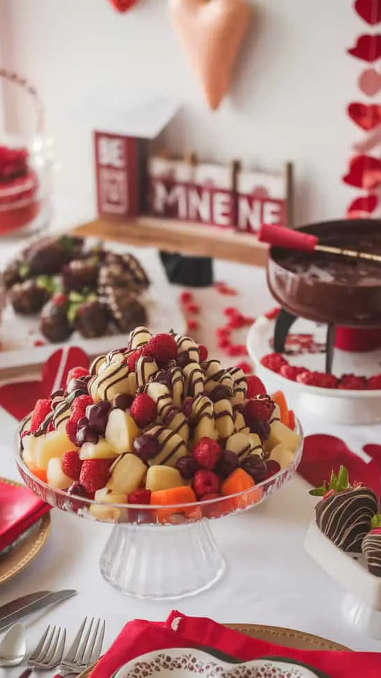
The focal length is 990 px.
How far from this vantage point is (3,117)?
314cm

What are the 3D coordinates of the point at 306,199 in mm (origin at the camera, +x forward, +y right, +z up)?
(2639, 308, 370)

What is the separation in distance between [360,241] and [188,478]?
838 mm

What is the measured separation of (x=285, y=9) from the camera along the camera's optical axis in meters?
2.48

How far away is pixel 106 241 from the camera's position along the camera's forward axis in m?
2.56

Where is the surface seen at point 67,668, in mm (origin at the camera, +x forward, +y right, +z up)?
(1064, -132, -353)

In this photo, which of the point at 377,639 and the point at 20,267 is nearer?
the point at 377,639

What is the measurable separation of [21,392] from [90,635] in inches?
27.6

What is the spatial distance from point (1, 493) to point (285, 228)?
67cm

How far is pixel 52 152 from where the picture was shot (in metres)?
3.07

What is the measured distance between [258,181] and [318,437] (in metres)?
1.22

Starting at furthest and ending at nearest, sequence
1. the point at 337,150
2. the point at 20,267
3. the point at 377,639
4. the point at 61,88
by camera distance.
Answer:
the point at 61,88
the point at 337,150
the point at 20,267
the point at 377,639

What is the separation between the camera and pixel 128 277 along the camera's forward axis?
2012 millimetres

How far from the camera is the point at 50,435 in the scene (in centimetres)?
117

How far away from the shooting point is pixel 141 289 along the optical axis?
6.66 feet

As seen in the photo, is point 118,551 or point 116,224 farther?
point 116,224

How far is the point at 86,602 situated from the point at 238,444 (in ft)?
0.90

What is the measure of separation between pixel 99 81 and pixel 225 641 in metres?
2.15

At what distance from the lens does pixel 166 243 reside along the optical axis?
2.56m

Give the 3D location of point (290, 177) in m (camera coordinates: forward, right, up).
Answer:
(2.60, 0.26, 0.42)

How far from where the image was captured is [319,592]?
1213 millimetres

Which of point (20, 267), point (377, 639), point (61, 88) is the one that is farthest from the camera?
point (61, 88)

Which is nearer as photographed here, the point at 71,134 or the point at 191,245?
the point at 191,245
